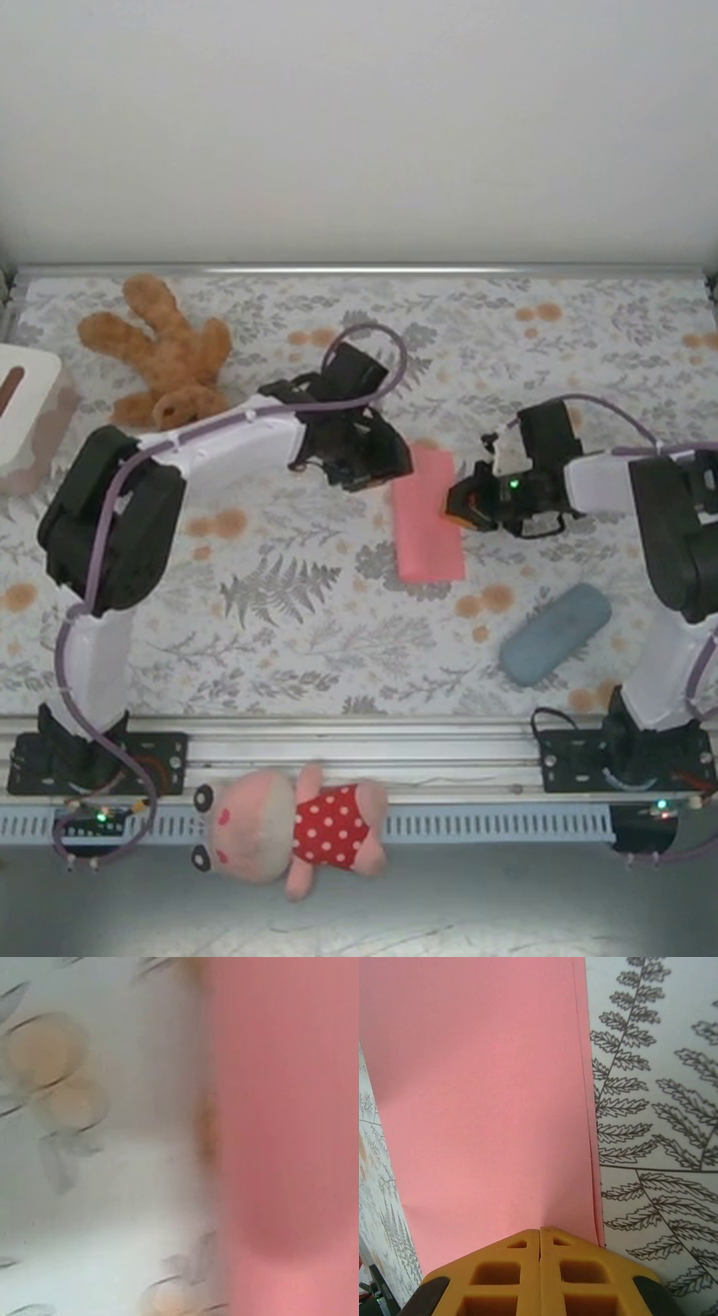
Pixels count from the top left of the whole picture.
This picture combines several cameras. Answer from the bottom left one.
Input: Camera-to-spot at (x=12, y=1115) range?
Output: 0.116 m
Input: Tell me the distance from the viewpoint to the spot at (x=166, y=1291).
Output: 0.131 m
Input: Estimate the distance between the camera and the spot at (x=4, y=1291).
Output: 0.121 m
Input: Looking at this photo, what's the depth of the spot at (x=177, y=1093)?
Output: 0.123 m
Input: What is the true 3D distance from the spot at (x=177, y=1093) to the spot at (x=53, y=1191)?
Output: 0.027 m
Input: please estimate depth for the spot at (x=145, y=980)
Output: 0.118 m
Input: Depth reading at the spot at (x=122, y=980)?
Output: 0.116 m
